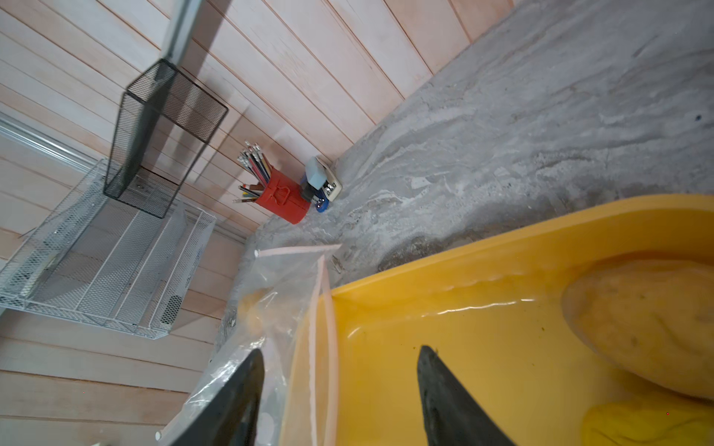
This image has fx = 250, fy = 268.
Q: The yellow tray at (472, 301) within 300 millimetres of the fingers' ends? Reply YES or NO.
A: YES
